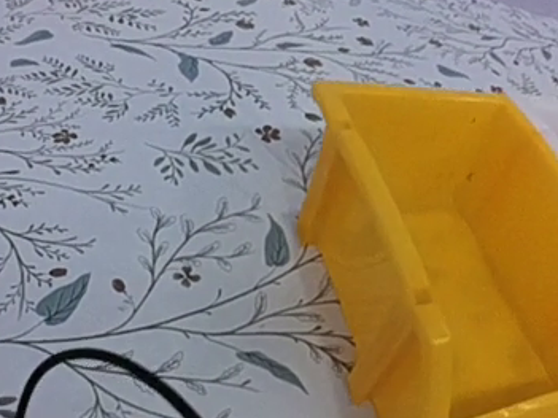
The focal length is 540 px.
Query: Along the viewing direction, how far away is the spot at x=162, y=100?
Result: around 35.2 cm
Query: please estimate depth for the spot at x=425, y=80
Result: around 43.3 cm
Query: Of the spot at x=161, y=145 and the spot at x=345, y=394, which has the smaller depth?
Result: the spot at x=345, y=394
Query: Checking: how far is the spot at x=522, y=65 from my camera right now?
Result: around 50.7 cm
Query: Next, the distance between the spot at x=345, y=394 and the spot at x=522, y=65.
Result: around 42.3 cm
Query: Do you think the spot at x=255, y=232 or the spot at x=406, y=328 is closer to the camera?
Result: the spot at x=406, y=328
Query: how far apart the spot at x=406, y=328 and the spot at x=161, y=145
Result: around 20.1 cm
